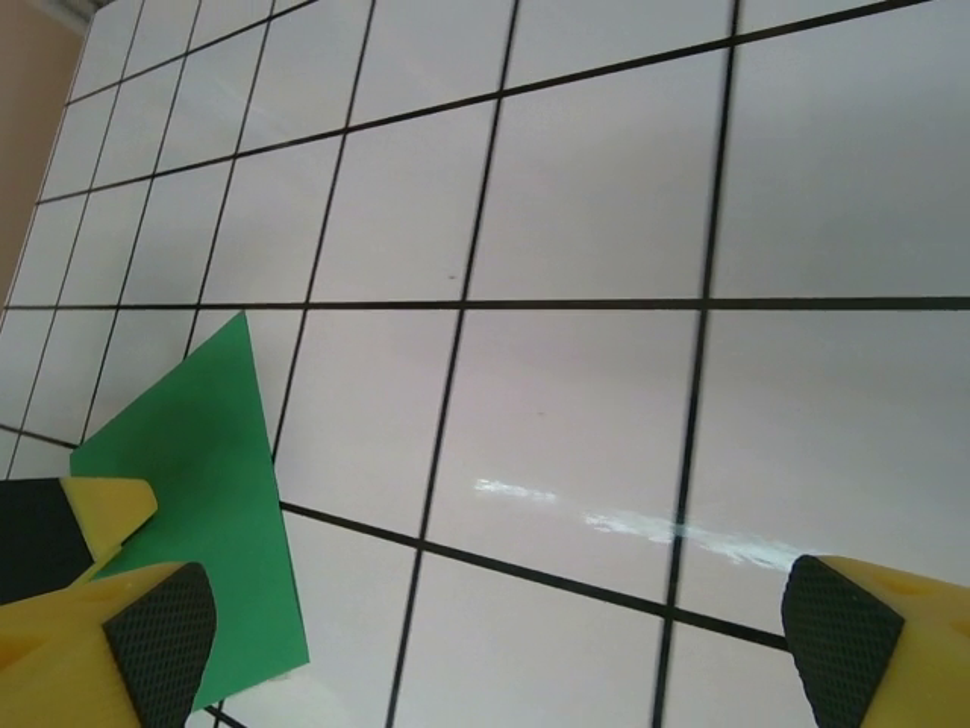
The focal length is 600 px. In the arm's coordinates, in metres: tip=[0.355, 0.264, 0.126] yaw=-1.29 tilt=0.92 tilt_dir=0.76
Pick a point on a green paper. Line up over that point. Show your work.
Green paper: at (190, 436)
Where the gripper would land: (690, 577)
Gap right in the picture ≈ -0.269 m
Gap up in the picture ≈ 0.080 m
Picture right, in the arm's axes = (cos(yaw), sin(yaw)) = (cos(-1.29), sin(-1.29)) = (0.277, -0.961)
Picture up, in the arm's axes = (-sin(yaw), cos(yaw)) = (0.961, 0.277)
Move = gap right × picture right + gap up × picture up = -0.269 × (0.277, -0.961) + 0.080 × (0.961, 0.277) = (0.002, 0.281) m
Goal = tip + move = (0.355, 0.264) + (0.002, 0.281) = (0.357, 0.545) m
Length of the move = √(0.002² + 0.281²) = 0.281 m
Already lined up (within 0.02 m)? 0.281 ≥ 0.02, so no
